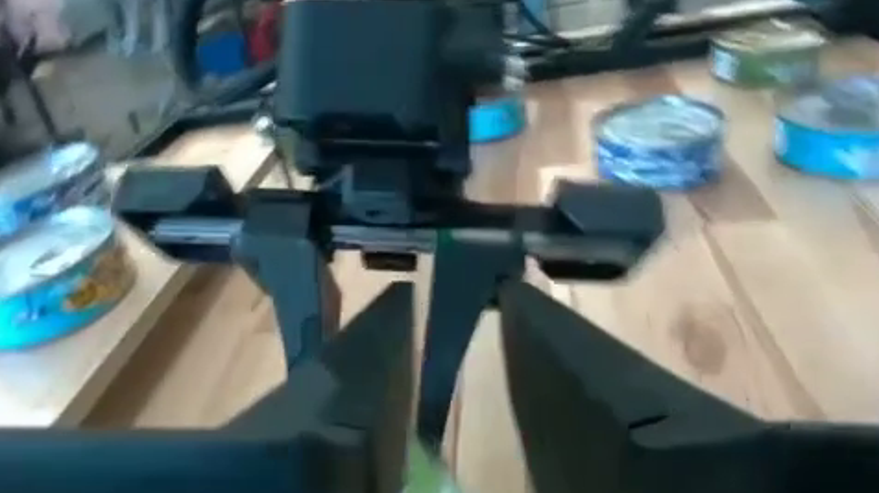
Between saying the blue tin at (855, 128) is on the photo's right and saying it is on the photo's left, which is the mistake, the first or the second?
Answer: the second
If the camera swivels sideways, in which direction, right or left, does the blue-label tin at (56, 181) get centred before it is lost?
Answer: left
